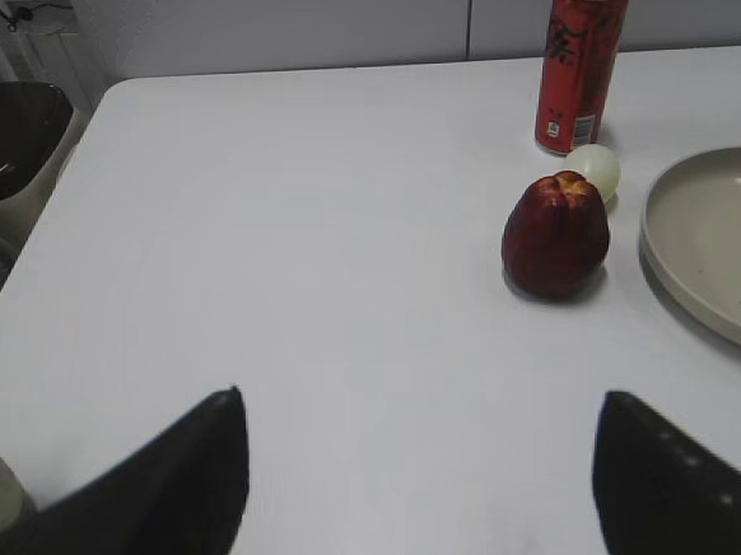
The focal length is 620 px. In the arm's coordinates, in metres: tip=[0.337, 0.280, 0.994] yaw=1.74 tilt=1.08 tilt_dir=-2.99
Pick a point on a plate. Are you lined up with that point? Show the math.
Plate: at (711, 279)
Spot straight below the gripper: below the image
Gap right in the image ≈ 0.224 m
Gap up in the image ≈ 0.248 m
Image right, in the arm's axes = (cos(yaw), sin(yaw)) = (cos(1.74), sin(1.74)) = (-0.168, 0.986)
Image up, in the arm's axes = (-sin(yaw), cos(yaw)) = (-0.986, -0.168)
Move = gap right · image right + gap up · image up = 0.224 · (-0.168, 0.986) + 0.248 · (-0.986, -0.168) = (-0.282, 0.179) m
Target = tip + move = (0.337, 0.280) + (-0.282, 0.179) = (0.055, 0.459) m
Distance to move = √((-0.282)² + 0.179²) = 0.334 m
Lined up (within 0.02 m)? 0.334 ≥ 0.02, so no
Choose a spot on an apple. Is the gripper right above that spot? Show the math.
Apple: at (557, 234)
Spot straight below the gripper: below the image
Gap right in the image ≈ 0.101 m
Gap up in the image ≈ 0.242 m
Image right, in the arm's axes = (cos(yaw), sin(yaw)) = (cos(1.74), sin(1.74)) = (-0.168, 0.986)
Image up, in the arm's axes = (-sin(yaw), cos(yaw)) = (-0.986, -0.168)
Move = gap right · image right + gap up · image up = 0.101 · (-0.168, 0.986) + 0.242 · (-0.986, -0.168) = (-0.256, 0.059) m
Target = tip + move = (0.337, 0.280) + (-0.256, 0.059) = (0.081, 0.339) m
Distance to move = √((-0.256)² + 0.059²) = 0.263 m
Lined up (within 0.02 m)? 0.263 ≥ 0.02, so no
